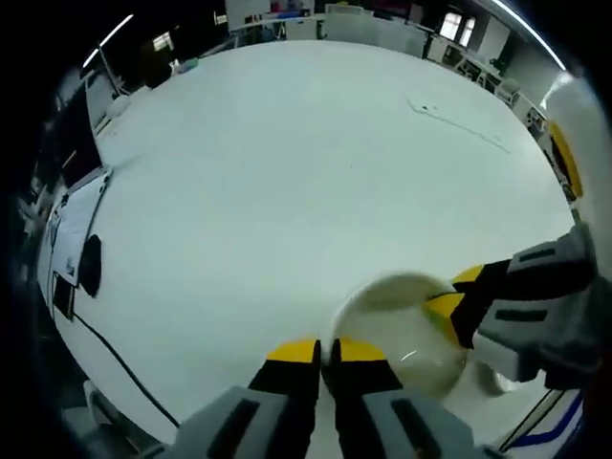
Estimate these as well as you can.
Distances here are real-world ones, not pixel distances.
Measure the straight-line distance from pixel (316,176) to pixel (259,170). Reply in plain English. The 3D distance between pixel (316,176) and pixel (259,170) comes to 0.071 metres.
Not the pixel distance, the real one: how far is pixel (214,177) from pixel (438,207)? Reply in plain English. The segment joining pixel (214,177) and pixel (438,207) has a length of 0.291 metres.
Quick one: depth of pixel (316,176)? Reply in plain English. Pixel (316,176) sits 0.230 metres from the camera.
